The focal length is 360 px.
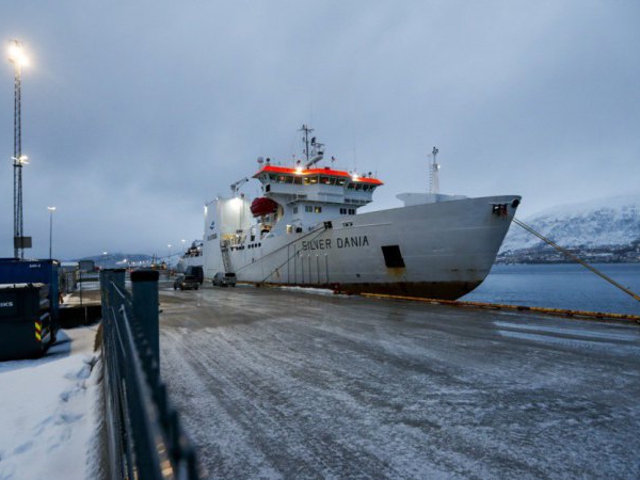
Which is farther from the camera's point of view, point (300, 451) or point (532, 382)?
point (532, 382)

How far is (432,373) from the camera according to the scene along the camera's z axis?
571 centimetres

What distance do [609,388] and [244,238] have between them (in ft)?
97.5

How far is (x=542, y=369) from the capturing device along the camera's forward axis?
5.87 meters

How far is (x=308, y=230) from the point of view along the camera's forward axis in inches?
883

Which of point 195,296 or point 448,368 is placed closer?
point 448,368

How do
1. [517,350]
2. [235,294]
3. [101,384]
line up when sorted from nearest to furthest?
[101,384], [517,350], [235,294]

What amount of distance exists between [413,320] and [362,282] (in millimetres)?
9277

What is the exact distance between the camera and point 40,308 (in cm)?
745

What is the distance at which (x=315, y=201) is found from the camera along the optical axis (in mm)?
26656

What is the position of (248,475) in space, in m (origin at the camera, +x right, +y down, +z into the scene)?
(-0.62, 2.04, 3.14)

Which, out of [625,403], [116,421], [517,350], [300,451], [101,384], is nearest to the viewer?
[116,421]

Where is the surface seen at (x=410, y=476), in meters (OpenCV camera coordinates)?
(0.76, 2.00, 3.11)

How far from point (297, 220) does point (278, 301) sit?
10.8 metres

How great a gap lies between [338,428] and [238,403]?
1.40 metres

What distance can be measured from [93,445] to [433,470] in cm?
344

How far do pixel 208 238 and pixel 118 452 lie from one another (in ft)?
132

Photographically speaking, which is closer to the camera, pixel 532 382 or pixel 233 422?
pixel 233 422

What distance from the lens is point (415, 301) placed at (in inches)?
622

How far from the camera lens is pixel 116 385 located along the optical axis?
2.91 meters

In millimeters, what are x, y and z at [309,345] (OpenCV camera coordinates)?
(-217, 2229, 7722)

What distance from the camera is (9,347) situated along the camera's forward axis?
7.17m

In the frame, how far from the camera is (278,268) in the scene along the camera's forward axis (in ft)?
85.8
